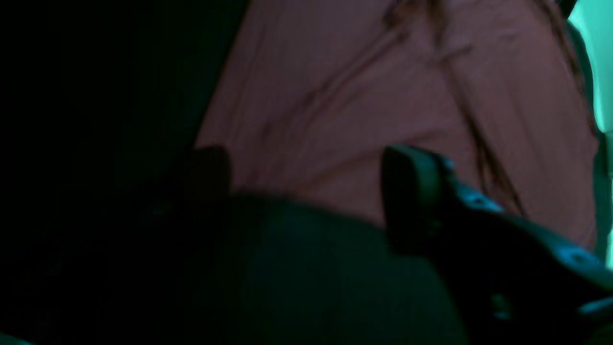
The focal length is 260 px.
Find the depth of the point at 606,200.
544 millimeters.
Find the depth of the point at 334,331.
184 millimeters.
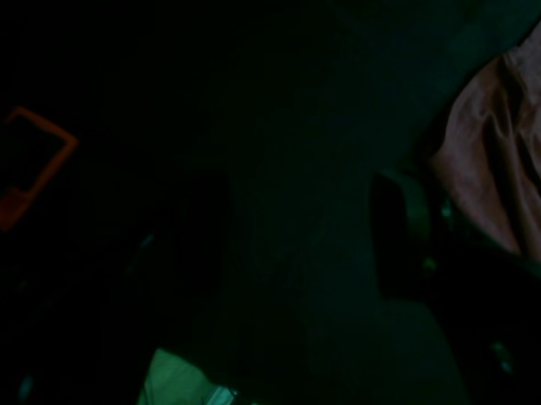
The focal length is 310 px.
Find the depth of the point at 316,222.
206 millimeters.
Find the depth of the point at 347,206.
212 millimeters.
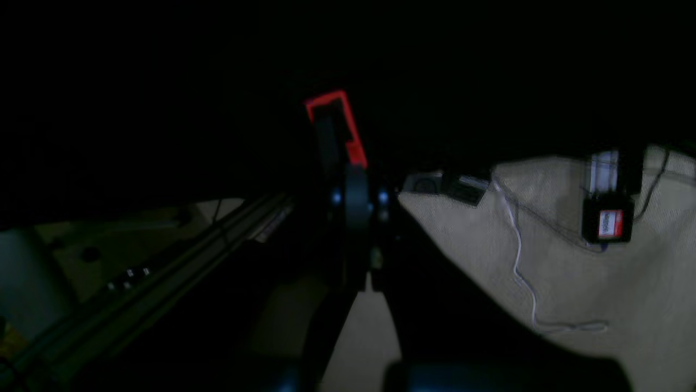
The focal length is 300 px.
Find the depth of the point at 672,368.
998 millimeters.
Find the depth of the point at 591,289.
982 millimeters.
